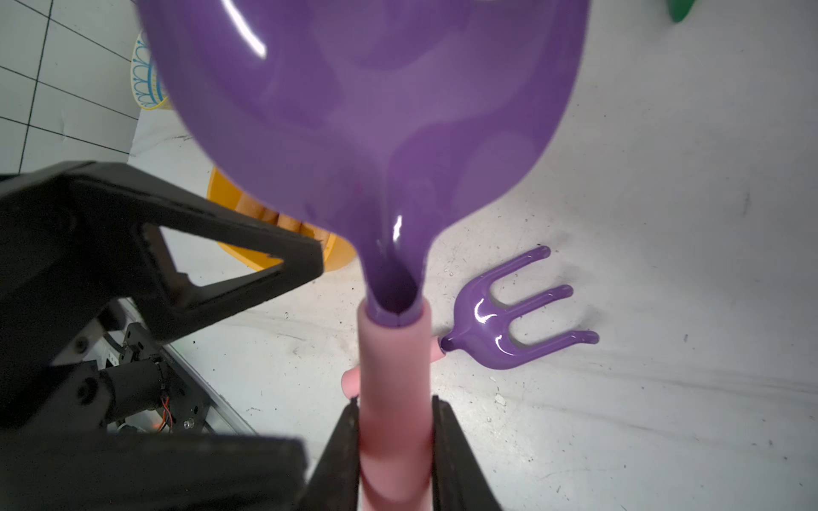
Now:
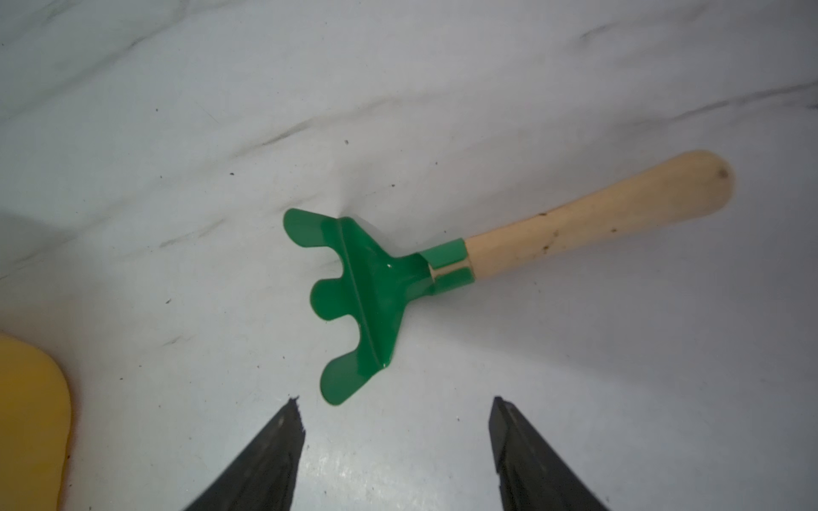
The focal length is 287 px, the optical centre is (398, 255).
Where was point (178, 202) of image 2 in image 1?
out of view
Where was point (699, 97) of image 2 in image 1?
out of view
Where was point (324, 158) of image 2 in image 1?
out of view
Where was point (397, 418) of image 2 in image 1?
[683, 60]
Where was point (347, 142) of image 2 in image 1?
out of view
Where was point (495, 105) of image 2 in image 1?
out of view
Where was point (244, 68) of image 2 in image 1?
out of view
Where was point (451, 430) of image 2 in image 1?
[732, 62]
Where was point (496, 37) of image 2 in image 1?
out of view
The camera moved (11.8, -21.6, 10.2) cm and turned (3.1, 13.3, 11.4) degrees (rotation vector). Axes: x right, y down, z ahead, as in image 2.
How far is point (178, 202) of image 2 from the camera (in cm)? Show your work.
Match in image 1: out of view, so can't triangulate
Depth by eye: about 16.6 cm
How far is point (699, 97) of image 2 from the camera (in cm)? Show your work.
Match in image 1: out of view, so can't triangulate
Depth by eye: about 12.1 cm
